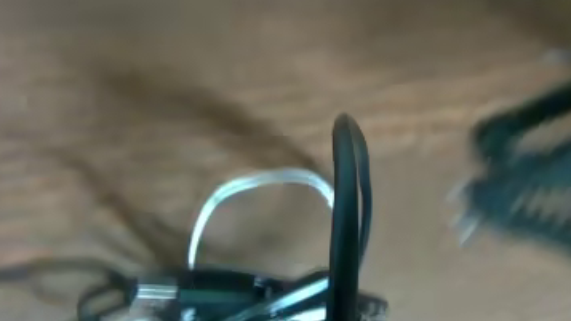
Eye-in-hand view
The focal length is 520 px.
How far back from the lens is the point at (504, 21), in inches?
16.6 inches.

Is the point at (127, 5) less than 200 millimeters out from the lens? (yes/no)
No.

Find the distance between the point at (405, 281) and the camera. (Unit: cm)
36.6 centimeters.

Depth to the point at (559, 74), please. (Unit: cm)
42.5 centimeters.

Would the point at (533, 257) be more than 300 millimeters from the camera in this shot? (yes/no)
Yes.

